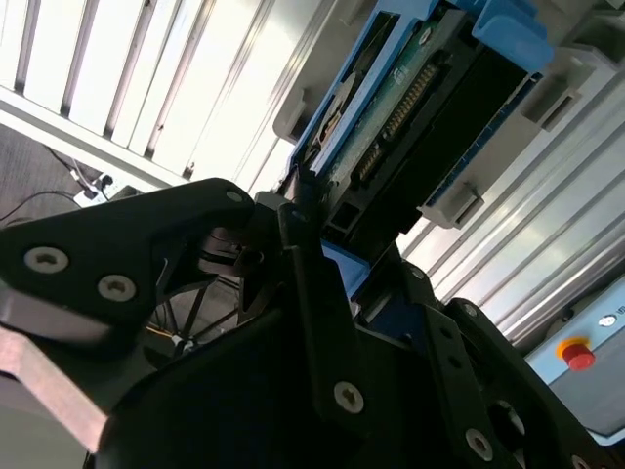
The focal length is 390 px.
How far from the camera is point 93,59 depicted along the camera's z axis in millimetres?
327

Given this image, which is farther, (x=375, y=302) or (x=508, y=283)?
(x=508, y=283)

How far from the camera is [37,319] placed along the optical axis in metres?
0.061

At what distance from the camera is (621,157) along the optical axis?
0.360m

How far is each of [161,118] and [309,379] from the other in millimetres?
346

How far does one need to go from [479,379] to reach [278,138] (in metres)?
0.295

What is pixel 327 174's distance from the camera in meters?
0.147

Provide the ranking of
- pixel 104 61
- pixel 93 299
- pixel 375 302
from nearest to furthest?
pixel 93 299, pixel 375 302, pixel 104 61

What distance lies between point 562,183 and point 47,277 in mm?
429

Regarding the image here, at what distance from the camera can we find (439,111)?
103 millimetres

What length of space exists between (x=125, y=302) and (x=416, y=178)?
0.082m

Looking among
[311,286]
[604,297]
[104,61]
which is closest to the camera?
[311,286]

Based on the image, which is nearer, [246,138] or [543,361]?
[246,138]

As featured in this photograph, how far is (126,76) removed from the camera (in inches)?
13.20

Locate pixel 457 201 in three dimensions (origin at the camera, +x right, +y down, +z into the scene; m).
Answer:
(0.140, -0.029, 0.368)

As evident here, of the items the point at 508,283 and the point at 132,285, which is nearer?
the point at 132,285

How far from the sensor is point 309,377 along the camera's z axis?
0.066 m

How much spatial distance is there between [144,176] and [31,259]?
345 millimetres

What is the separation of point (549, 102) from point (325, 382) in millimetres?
338

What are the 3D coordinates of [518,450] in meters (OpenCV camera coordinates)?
(0.047, 0.050, 0.088)

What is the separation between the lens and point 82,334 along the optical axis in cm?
6.2

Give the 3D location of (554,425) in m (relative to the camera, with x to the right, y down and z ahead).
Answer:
(0.054, 0.043, 0.085)

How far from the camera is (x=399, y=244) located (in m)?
0.417
